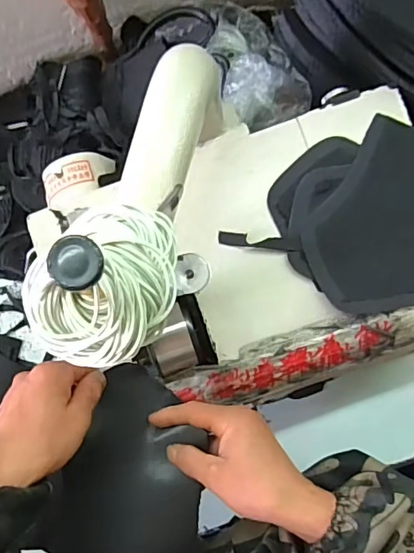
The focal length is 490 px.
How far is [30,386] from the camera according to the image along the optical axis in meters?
0.342

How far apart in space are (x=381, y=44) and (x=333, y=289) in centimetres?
20.6

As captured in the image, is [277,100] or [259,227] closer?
[259,227]

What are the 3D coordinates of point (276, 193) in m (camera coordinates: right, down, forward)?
(0.058, -0.065, 0.440)

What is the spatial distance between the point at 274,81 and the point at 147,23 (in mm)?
156

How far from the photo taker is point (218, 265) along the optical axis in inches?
16.97

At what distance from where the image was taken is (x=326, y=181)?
438 mm

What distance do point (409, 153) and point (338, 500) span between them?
289 millimetres

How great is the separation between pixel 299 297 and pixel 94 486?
23.3cm

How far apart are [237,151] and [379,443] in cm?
35.0

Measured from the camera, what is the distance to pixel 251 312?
424 mm

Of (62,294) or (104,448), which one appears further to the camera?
(104,448)

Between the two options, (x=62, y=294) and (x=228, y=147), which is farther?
(x=228, y=147)

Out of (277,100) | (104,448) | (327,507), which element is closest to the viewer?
(327,507)

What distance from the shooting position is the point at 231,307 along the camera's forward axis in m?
0.426

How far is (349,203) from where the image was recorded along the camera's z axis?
43.1 centimetres

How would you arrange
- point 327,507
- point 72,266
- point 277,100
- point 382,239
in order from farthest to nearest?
1. point 277,100
2. point 382,239
3. point 327,507
4. point 72,266

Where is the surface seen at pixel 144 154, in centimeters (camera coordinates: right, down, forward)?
(-4.1, -7.4, 32.9)

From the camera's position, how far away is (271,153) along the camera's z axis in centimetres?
44.8

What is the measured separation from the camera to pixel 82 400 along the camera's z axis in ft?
1.158

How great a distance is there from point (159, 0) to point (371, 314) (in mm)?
390

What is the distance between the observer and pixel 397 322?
1.395 feet

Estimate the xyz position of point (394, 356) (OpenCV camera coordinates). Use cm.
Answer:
(20.9, 9.4, 55.5)
